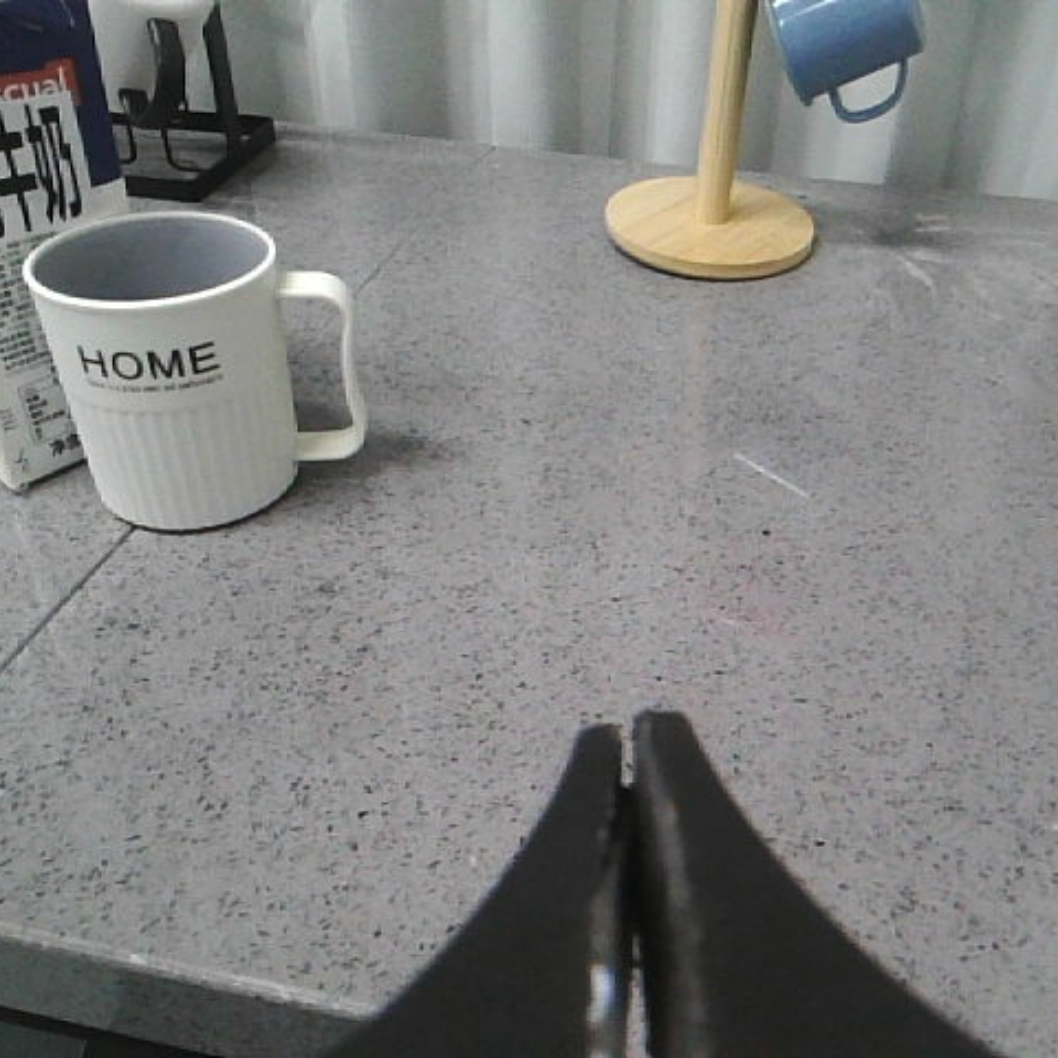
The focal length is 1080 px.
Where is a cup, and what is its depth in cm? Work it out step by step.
Pixel: (217, 391)
Edge pixels: (161, 212), (263, 506)
Span in pixels = sqrt((263 - 161)^2 + (506 - 212)^2) = 311 px
Real span: about 11.5 cm
Distance = focal length * real span / span in pixels = 1080 * 11.5 / 311 = 39.9 cm
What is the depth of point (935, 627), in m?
0.39
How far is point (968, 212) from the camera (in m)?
0.71
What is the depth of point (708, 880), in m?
0.08
